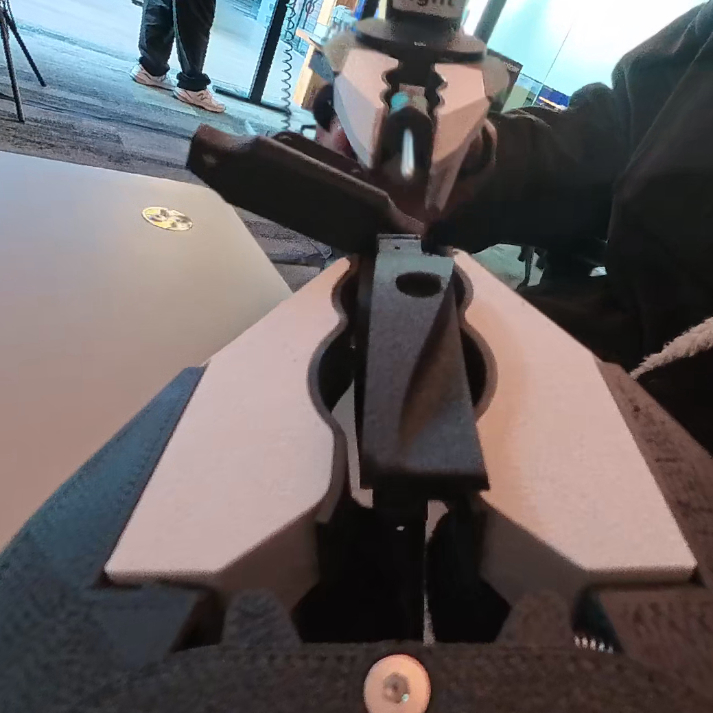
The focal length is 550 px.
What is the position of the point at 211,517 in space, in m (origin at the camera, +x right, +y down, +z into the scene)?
(-0.017, 0.019, 0.073)

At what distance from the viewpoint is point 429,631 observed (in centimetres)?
21.4

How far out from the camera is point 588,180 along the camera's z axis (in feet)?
1.49

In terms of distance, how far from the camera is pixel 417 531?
0.09 metres

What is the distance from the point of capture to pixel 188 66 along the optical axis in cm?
312.2

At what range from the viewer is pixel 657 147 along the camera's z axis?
0.38 meters

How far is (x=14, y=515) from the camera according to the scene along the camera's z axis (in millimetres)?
207

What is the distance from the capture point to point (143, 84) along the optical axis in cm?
316.7

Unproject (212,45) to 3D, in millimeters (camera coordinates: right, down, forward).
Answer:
(-1160, -2589, 4467)

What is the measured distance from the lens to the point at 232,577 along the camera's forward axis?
0.07 m

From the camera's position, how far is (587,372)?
0.295ft

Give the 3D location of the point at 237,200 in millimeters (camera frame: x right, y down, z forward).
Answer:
(-29, -40, 139)
